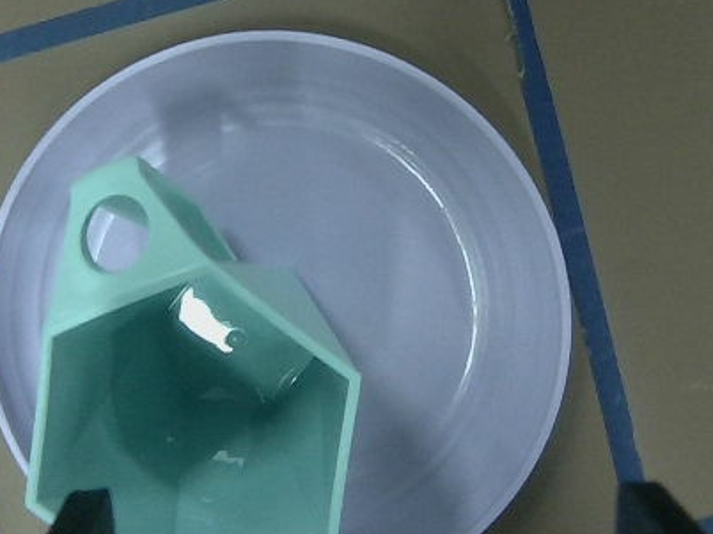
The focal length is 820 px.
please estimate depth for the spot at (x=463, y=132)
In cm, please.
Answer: Approximately 29 cm.
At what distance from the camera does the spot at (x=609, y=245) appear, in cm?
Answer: Approximately 31 cm.
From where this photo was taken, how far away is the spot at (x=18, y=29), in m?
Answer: Approximately 0.29 m.
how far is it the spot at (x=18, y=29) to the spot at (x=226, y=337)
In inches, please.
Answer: Approximately 5 in.
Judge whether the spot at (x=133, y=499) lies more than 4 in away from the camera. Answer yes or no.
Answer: Yes.
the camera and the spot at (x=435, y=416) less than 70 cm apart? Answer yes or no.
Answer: Yes.
